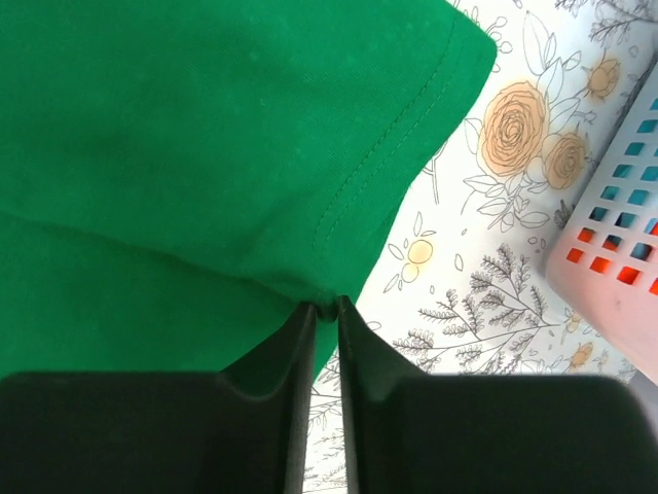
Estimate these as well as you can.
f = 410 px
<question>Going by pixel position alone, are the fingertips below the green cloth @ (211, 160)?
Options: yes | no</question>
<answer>yes</answer>
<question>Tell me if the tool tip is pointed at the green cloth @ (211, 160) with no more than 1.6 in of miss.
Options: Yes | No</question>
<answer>No</answer>
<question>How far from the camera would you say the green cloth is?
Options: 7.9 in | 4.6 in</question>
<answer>4.6 in</answer>
